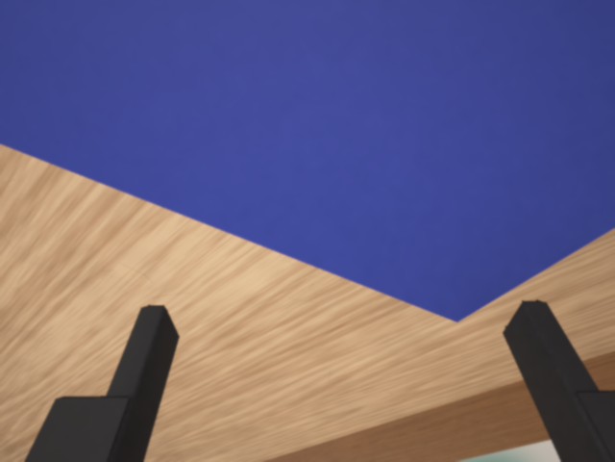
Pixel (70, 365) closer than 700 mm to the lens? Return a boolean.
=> True
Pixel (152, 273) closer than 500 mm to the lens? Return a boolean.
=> True
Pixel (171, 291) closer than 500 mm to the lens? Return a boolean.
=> True
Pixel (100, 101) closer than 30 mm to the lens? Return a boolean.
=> False
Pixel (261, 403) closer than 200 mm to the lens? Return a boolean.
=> False
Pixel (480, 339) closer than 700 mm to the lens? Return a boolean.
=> True
